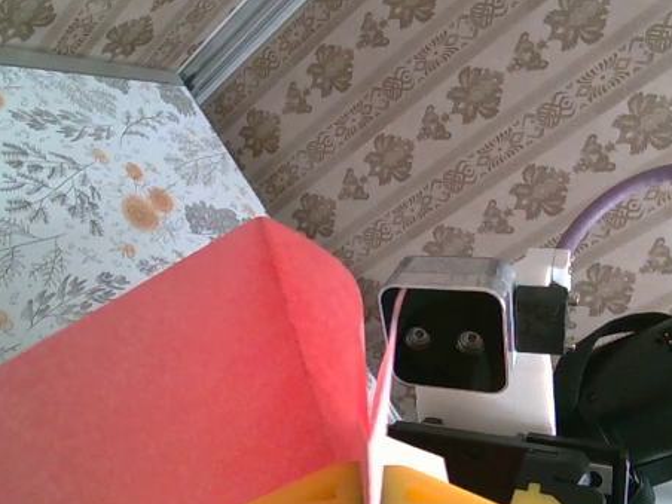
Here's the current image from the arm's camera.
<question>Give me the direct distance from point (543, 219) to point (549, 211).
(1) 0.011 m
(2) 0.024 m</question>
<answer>1</answer>
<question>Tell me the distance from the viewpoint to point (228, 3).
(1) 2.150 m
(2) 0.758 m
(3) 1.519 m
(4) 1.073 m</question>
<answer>2</answer>
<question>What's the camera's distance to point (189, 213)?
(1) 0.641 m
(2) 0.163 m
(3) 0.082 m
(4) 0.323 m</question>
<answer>1</answer>
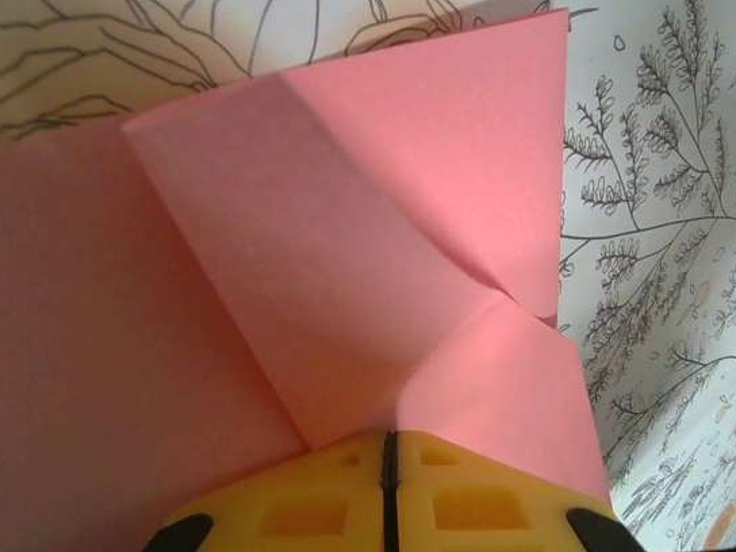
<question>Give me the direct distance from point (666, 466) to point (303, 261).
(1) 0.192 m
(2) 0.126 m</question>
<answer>1</answer>
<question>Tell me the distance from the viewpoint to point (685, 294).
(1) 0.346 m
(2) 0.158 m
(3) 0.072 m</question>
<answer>2</answer>
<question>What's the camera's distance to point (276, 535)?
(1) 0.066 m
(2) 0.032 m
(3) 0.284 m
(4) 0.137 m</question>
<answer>1</answer>
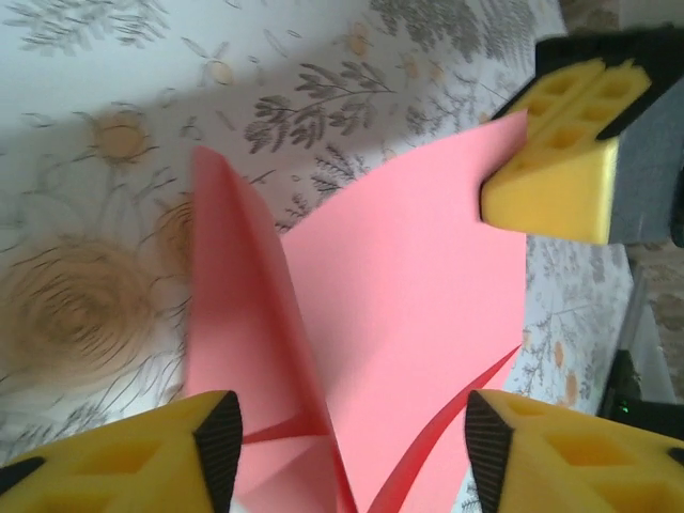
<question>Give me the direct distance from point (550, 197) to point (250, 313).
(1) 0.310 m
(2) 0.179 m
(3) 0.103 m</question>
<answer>3</answer>
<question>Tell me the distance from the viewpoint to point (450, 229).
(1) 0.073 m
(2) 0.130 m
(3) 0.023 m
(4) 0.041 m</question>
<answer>2</answer>
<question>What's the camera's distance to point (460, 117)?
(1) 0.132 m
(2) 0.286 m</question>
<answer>2</answer>
